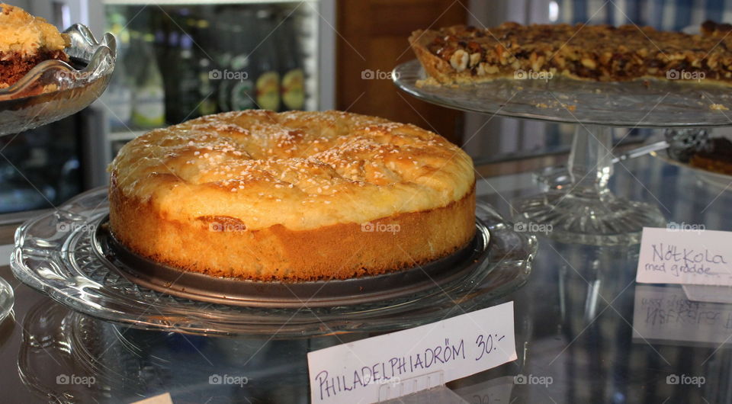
The estimate for the length of the glass cake stand at (136,306) is 32 centimetres.
The length of the metal cake pan at (294,289) is about 25 centimetres.
Of the white paper price tag at (412,358) and the round golden cake at (292,195), the one you would call bigger is the round golden cake.
